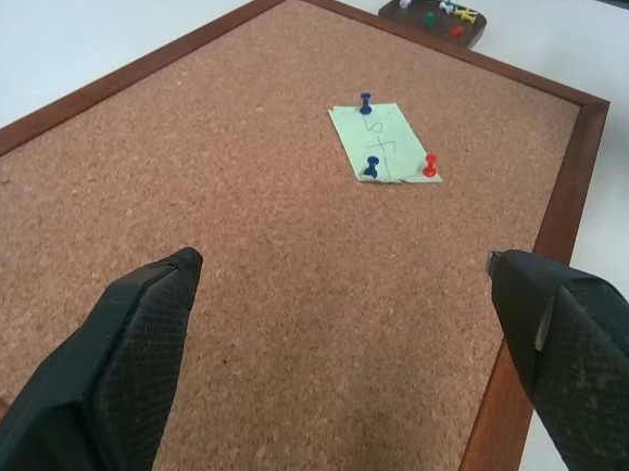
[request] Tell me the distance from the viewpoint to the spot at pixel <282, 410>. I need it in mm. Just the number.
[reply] 156
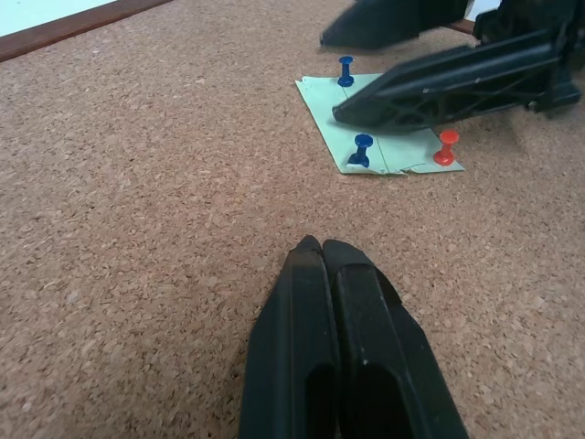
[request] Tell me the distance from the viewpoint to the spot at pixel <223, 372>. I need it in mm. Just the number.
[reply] 84
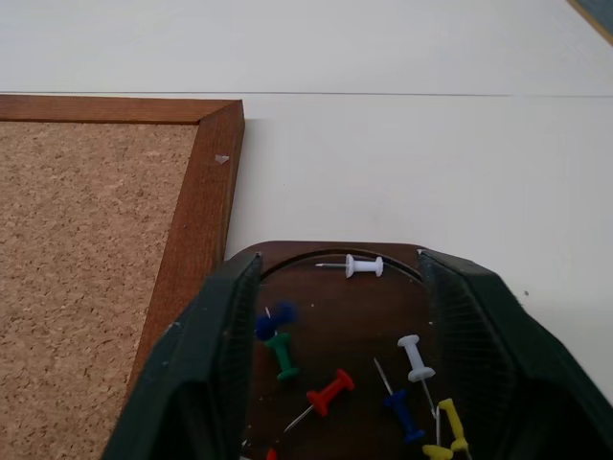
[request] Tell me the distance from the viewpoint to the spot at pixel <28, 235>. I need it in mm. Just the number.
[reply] 146
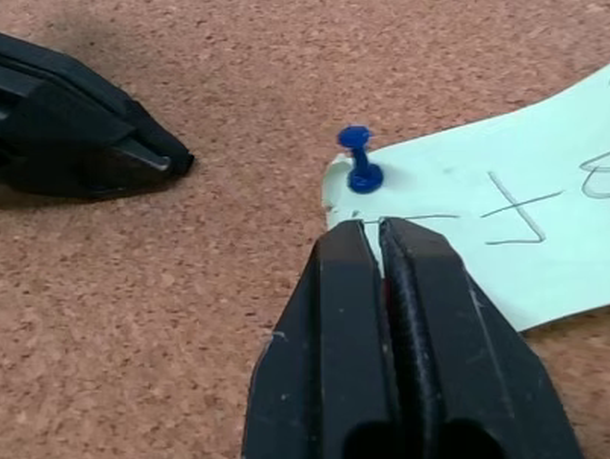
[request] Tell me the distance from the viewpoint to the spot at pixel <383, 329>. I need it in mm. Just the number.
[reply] 70
